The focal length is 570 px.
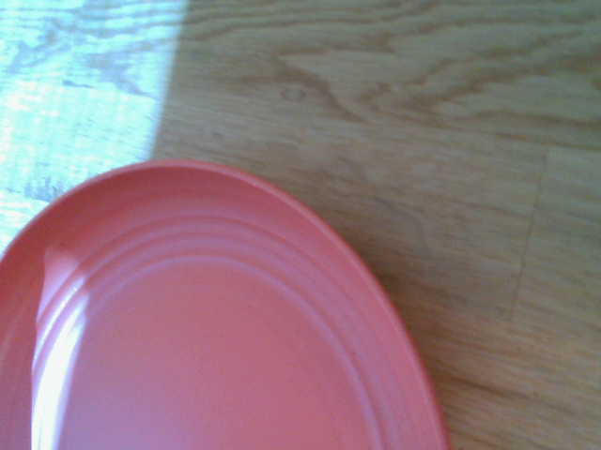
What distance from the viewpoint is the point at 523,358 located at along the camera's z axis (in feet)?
0.560

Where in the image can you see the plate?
(208,356)

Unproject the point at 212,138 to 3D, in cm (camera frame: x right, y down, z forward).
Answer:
(-3.6, -3.3, 22.7)

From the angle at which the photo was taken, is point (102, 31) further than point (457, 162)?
Yes

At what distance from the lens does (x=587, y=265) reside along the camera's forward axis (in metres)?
0.167

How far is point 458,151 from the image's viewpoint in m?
0.187

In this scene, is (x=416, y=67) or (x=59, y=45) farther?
(x=59, y=45)

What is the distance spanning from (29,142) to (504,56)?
0.210m

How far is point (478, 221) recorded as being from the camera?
0.182 meters

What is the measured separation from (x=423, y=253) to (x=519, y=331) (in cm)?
3.7

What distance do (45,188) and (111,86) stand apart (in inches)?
2.17

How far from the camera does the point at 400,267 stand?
18.9 cm

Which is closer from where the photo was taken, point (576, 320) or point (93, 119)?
point (576, 320)

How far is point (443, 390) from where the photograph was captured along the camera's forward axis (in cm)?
17.9

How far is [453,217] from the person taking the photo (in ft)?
0.607

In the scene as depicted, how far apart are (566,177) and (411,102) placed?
0.055 meters

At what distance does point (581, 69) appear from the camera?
0.578ft

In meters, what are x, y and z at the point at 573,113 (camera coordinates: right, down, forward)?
(0.083, -0.032, 0.175)
